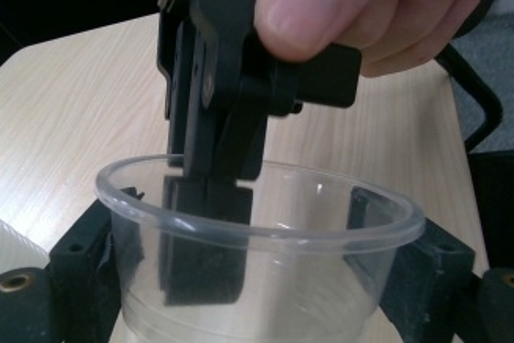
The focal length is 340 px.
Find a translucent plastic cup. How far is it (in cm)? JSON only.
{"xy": [312, 250], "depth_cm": 5.9}
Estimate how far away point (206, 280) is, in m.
0.06
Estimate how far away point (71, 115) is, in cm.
36.1
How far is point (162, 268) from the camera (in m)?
0.06
